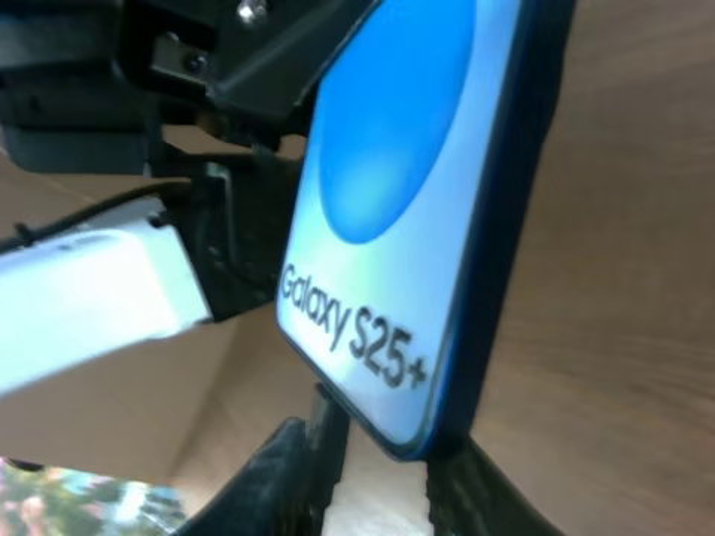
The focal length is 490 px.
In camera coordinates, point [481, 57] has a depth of 0.06m.
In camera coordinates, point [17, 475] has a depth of 2.14m.
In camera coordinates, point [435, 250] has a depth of 0.06m.
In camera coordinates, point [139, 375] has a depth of 0.83m.
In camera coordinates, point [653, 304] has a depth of 0.33m.
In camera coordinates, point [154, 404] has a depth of 0.85m.
